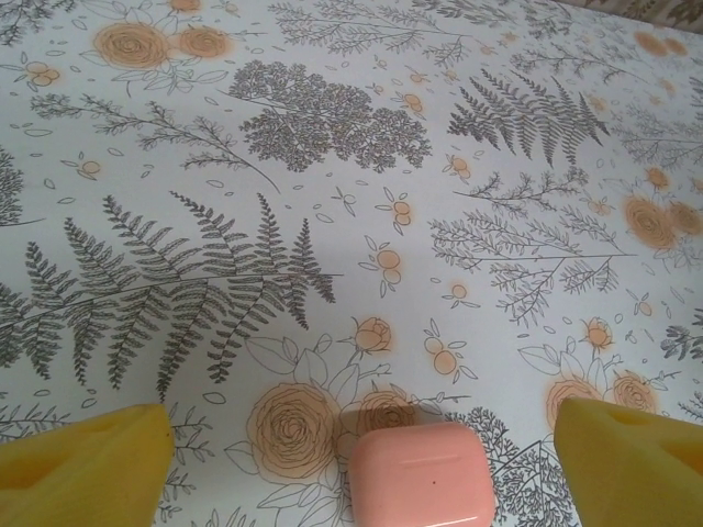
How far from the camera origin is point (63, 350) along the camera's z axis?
0.170 metres

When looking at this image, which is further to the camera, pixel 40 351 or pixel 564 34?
pixel 564 34

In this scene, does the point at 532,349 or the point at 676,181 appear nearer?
the point at 532,349

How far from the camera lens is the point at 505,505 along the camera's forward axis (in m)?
0.190

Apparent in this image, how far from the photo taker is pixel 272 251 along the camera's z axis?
216 millimetres

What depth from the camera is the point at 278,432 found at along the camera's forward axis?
0.178m

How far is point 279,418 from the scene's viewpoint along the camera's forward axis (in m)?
0.181

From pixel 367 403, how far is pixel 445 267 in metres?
0.090

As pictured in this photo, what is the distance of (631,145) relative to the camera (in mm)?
352

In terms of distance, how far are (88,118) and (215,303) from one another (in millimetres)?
124

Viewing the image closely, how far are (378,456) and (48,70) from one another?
0.258 meters

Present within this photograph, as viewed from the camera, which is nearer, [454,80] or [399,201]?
[399,201]

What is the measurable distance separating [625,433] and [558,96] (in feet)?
1.159

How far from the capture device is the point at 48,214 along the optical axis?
193 millimetres

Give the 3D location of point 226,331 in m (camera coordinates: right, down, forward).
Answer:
(-0.058, 0.030, 0.192)

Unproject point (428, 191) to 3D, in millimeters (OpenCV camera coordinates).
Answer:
(45, -45, 264)

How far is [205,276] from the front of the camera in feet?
0.658
